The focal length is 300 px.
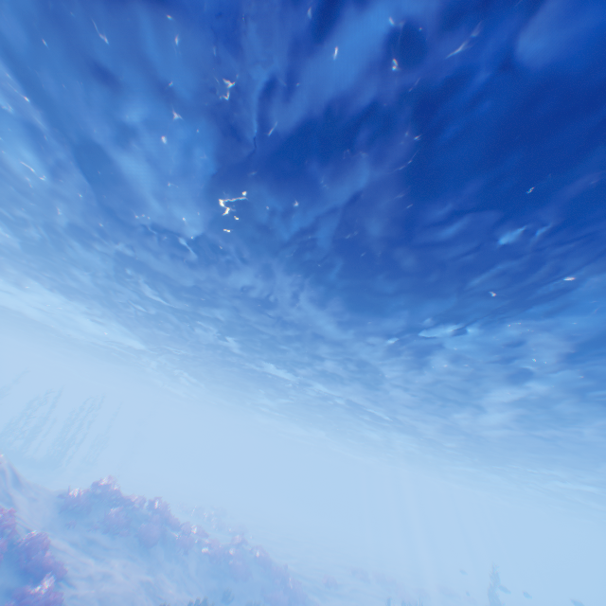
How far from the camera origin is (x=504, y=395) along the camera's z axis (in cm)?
1611

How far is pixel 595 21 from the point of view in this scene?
4293 millimetres

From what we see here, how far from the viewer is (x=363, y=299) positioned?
1194cm

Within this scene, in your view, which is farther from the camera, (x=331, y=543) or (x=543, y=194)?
(x=331, y=543)

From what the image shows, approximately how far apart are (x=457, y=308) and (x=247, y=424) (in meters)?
63.0

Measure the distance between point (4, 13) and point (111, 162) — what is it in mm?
3409

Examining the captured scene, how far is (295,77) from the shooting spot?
591cm

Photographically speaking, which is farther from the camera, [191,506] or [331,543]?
[331,543]

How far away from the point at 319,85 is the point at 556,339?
37.4 ft

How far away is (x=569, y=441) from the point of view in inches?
770

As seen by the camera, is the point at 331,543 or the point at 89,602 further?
the point at 331,543

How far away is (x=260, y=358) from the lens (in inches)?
872

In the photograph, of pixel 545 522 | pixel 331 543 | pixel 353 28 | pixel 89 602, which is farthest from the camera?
pixel 545 522

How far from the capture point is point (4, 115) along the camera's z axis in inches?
347

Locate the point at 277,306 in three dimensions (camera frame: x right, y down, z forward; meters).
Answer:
(-1.19, 0.16, 14.38)

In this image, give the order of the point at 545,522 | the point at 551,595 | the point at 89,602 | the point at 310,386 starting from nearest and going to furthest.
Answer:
1. the point at 89,602
2. the point at 310,386
3. the point at 551,595
4. the point at 545,522

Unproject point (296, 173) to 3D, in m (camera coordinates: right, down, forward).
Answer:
(-0.16, -3.33, 7.80)

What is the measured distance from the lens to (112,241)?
44.0 ft

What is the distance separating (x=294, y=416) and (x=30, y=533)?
31062 mm

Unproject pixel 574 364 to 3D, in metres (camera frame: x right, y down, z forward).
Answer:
(10.57, 2.38, 11.80)

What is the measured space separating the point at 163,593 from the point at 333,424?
25.9 m

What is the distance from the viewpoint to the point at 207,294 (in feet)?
50.5

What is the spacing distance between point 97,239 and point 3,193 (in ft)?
12.0
